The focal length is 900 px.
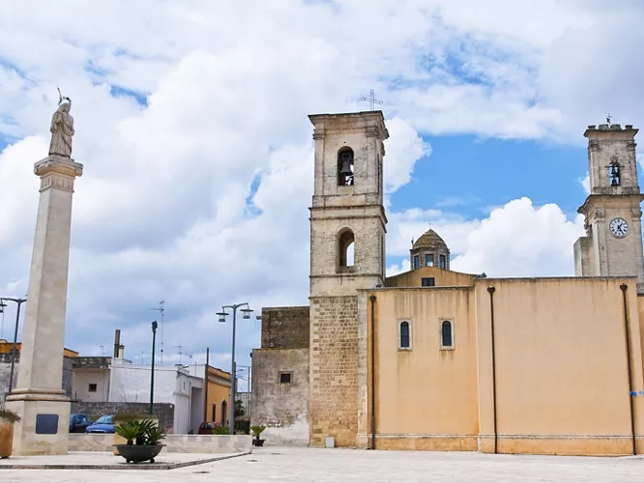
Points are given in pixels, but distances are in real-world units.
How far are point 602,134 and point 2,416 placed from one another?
762 inches

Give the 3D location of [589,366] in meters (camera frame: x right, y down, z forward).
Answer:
(6.67, 3.12, 22.19)

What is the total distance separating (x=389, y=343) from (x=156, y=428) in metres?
10.5

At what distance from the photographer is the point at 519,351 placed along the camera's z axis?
73.6ft

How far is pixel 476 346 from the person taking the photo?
2310 cm

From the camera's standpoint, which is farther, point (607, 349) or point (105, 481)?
point (607, 349)

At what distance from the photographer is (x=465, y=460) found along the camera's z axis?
17388mm

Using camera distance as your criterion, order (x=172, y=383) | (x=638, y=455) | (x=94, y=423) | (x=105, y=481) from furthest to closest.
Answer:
1. (x=172, y=383)
2. (x=94, y=423)
3. (x=638, y=455)
4. (x=105, y=481)

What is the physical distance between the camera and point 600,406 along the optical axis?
862 inches

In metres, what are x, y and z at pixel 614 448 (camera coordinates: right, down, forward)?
(7.09, 5.02, 21.56)

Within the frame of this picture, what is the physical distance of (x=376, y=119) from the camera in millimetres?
26802

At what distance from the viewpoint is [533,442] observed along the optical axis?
858 inches

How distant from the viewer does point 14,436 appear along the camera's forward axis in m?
14.8

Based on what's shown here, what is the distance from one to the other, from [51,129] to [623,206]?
17189 millimetres

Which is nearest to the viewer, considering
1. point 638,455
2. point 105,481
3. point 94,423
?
point 105,481

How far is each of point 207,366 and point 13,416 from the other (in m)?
22.9

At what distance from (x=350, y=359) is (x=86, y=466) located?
519 inches

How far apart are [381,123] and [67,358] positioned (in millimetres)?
18117

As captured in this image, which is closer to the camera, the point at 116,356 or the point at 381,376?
the point at 381,376

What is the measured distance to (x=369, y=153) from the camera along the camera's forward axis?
26619 millimetres

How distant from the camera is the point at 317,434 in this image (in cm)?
2502

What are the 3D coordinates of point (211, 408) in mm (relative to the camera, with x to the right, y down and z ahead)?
(-5395, 8167, 44016)

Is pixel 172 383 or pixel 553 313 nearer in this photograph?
pixel 553 313
